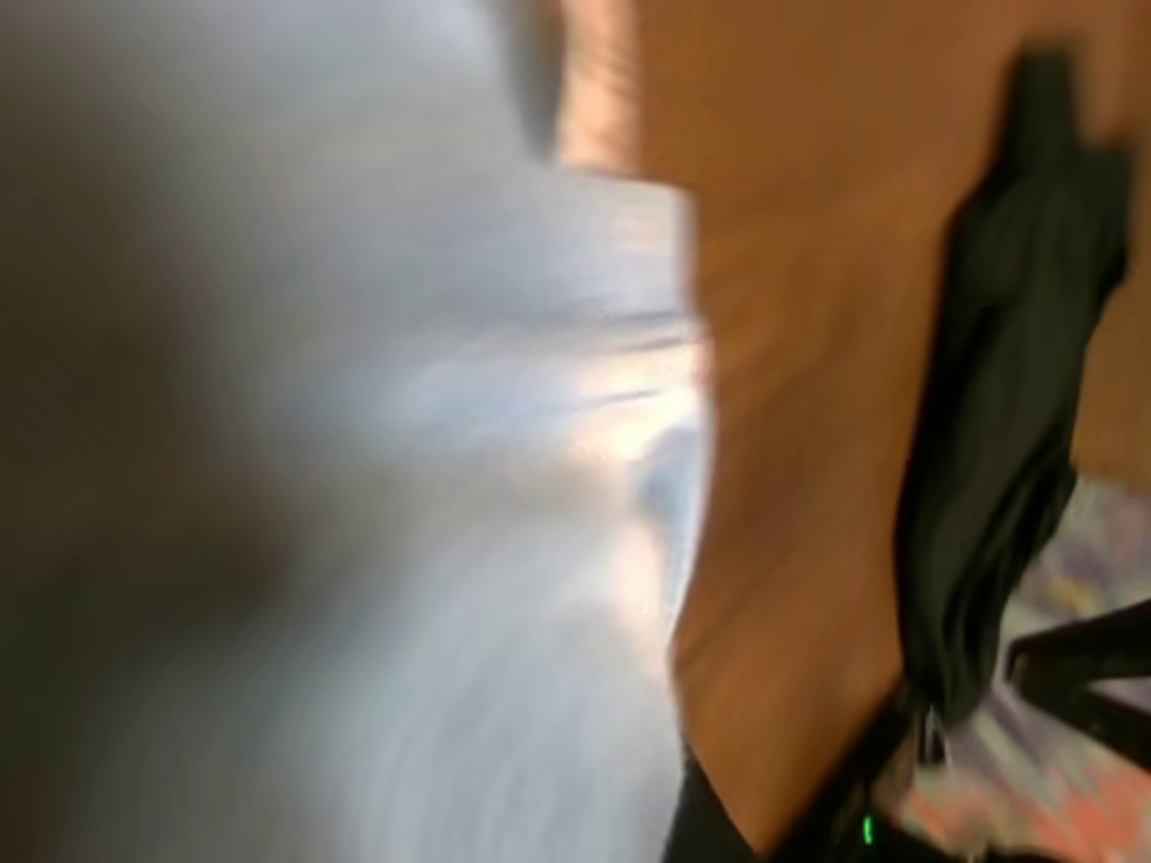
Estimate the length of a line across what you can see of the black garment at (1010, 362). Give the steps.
Physical span ≈ 45.7 cm
Edge pixels: (930, 701), (1073, 102)
Span in pixels = √((1073 - 930)² + (701 - 102)²) = 616 px
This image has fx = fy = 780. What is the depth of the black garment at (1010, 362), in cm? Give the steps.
Distance from the camera = focal length × physical span / span in pixels = 780 × 45.7 / 616 = 57.9 cm
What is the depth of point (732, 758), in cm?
39.8
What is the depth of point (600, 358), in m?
0.270
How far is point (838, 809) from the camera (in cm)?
48.0
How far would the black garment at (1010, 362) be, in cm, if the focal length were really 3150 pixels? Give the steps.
Distance from the camera = focal length × physical span / span in pixels = 3150 × 45.7 / 616 = 233.7 cm
